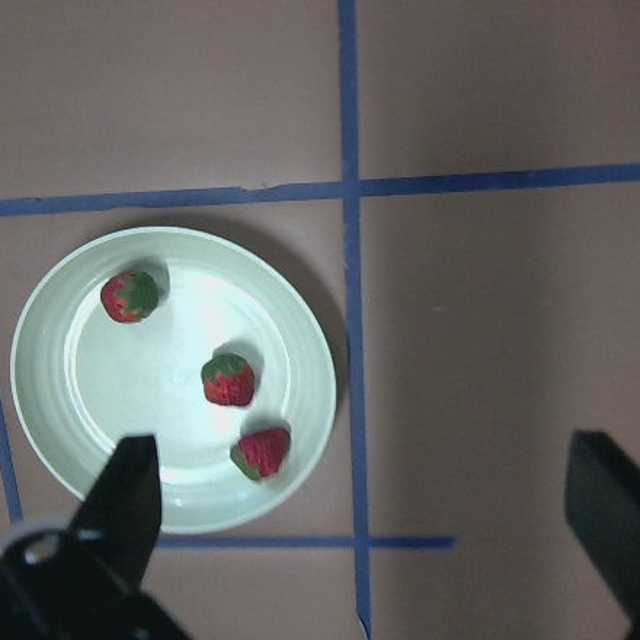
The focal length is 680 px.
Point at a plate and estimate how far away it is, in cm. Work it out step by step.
Position in the image: (95, 378)
Edges: (19, 317), (327, 437)
Apparent size = √((327 − 19)² + (437 − 317)²) = 331 px
Physical size ≈ 19.4 cm
Depth = focal length × physical size ÷ apparent size = 680 × 19.4 ÷ 331 = 39.9 cm
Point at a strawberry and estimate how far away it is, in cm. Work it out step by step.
Position in the image: (261, 451)
Edges: (242, 471), (285, 429)
Apparent size = √((285 − 242)² + (471 − 429)²) = 60 px
Physical size ≈ 3.5 cm
Depth = focal length × physical size ÷ apparent size = 680 × 3.5 ÷ 60 = 39.7 cm
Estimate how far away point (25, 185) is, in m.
0.404
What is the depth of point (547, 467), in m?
0.421
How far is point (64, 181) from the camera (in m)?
0.401
